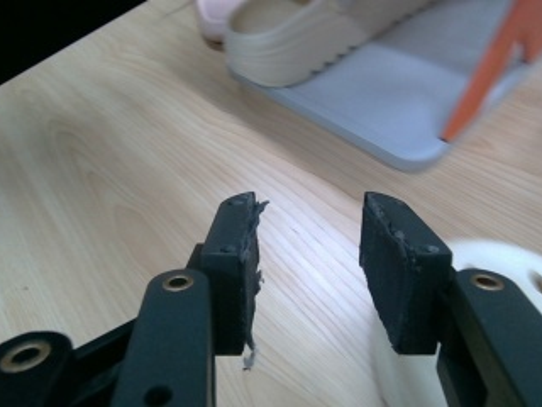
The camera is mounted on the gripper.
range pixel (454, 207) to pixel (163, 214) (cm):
20.9
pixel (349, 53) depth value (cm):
34.5
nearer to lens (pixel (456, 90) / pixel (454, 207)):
pixel (454, 207)
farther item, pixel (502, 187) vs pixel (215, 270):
pixel (502, 187)
